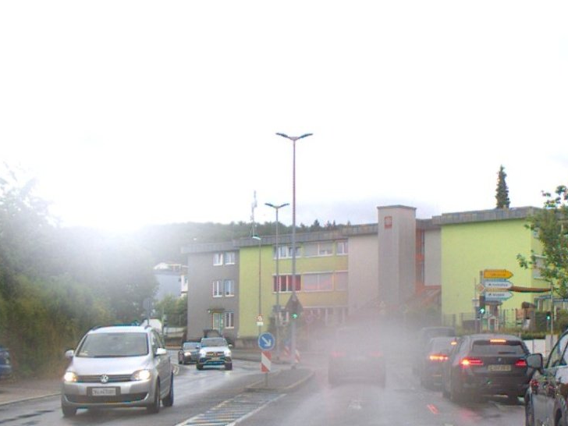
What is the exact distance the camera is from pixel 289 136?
57908mm

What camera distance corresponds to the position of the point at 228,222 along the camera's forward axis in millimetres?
32385

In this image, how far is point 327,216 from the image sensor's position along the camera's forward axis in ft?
106

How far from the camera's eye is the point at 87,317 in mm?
49268

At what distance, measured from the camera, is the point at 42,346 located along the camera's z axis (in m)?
41.9

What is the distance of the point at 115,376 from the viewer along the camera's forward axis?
75.1 ft

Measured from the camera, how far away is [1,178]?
245 ft
